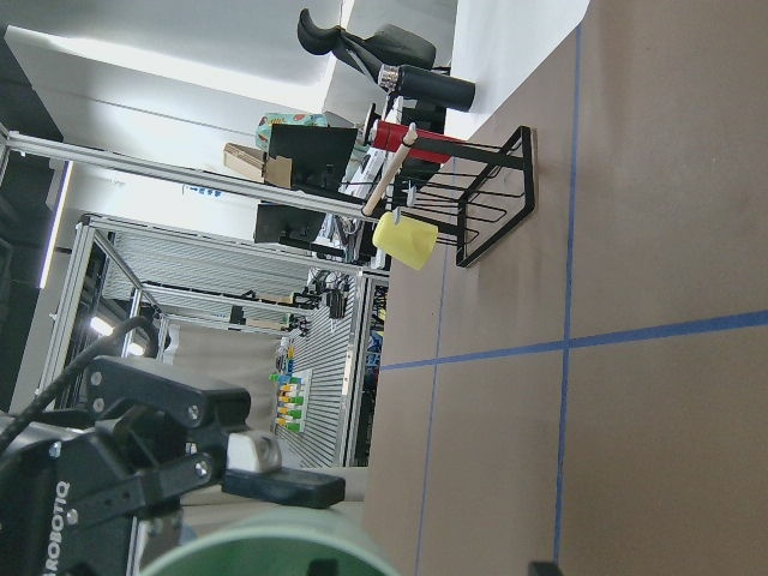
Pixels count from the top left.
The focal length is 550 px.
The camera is three hundred thirty-seven millimetres above the table.
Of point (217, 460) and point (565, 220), point (565, 220) is lower.
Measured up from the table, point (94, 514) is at three hundred eighty-five millimetres.
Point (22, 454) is four hundred twenty-one millimetres above the table.
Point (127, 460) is three hundred seventy-six millimetres above the table.
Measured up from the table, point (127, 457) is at three hundred seventy-seven millimetres.
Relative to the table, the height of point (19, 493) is four hundred nineteen millimetres.
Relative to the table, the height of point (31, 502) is four hundred thirteen millimetres.
